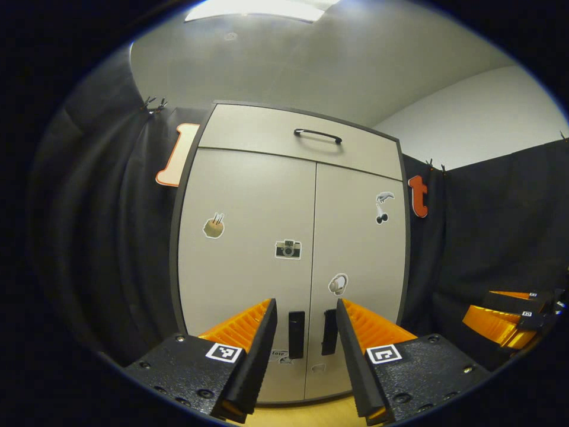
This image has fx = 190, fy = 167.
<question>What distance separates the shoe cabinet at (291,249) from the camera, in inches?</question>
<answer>~13.5in</answer>
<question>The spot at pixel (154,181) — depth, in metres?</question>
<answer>~0.658m</answer>
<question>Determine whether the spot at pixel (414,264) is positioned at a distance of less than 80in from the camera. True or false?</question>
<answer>true</answer>
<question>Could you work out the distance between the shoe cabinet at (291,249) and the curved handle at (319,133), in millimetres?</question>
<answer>~301mm</answer>
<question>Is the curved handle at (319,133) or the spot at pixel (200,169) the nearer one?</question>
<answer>the spot at pixel (200,169)</answer>
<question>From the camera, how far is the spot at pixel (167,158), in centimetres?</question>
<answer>~70.3cm</answer>
